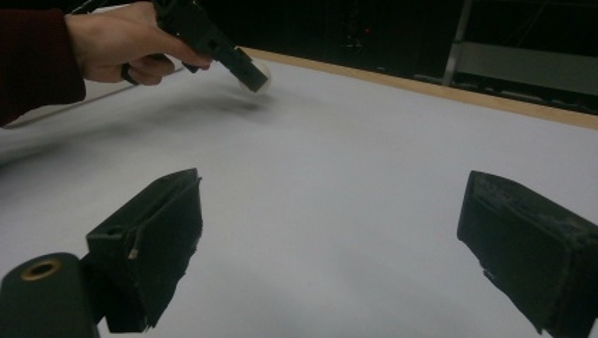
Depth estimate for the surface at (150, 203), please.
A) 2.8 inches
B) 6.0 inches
A) 2.8 inches
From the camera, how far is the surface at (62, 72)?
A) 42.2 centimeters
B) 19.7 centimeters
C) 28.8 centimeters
C) 28.8 centimeters
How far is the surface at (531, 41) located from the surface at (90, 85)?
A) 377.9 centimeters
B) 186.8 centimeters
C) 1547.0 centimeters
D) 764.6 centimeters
B) 186.8 centimeters
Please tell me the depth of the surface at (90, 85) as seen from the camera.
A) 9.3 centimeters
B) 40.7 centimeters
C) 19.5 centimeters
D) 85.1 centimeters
B) 40.7 centimeters
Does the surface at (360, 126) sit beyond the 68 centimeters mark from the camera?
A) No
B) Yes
A) No
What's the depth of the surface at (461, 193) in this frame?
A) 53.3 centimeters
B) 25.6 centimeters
B) 25.6 centimeters
